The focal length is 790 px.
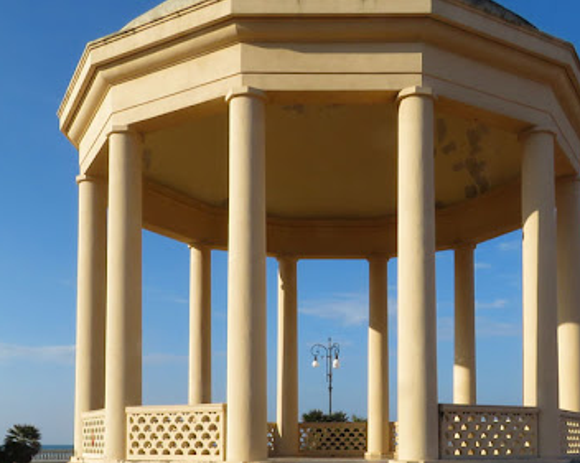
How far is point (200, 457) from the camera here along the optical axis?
1447cm

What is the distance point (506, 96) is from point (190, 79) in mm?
6405

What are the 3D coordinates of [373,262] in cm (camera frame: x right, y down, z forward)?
(283, 106, 2685)

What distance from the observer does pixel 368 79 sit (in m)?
15.2

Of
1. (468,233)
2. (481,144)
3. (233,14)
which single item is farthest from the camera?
(468,233)

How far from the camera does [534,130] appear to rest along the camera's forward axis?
1677 centimetres

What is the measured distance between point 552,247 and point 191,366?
40.4 ft

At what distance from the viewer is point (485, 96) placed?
52.4ft

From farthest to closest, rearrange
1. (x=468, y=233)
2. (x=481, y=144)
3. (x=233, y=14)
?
(x=468, y=233)
(x=481, y=144)
(x=233, y=14)

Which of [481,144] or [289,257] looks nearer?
[481,144]

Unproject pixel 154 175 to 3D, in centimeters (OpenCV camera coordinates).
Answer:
(-376, -154, 2247)

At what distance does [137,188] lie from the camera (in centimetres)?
1711

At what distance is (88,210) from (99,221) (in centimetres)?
41

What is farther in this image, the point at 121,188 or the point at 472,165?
the point at 472,165

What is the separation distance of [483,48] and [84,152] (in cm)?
985

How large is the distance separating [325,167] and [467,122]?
463cm

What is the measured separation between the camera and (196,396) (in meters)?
23.8

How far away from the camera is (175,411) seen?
15108mm

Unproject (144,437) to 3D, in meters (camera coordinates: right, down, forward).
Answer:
(-2.87, 4.06, 15.59)

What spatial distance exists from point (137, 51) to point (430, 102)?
19.9 feet

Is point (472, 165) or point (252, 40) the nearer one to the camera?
point (252, 40)

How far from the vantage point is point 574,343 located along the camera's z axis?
18605mm

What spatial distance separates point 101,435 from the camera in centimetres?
1714
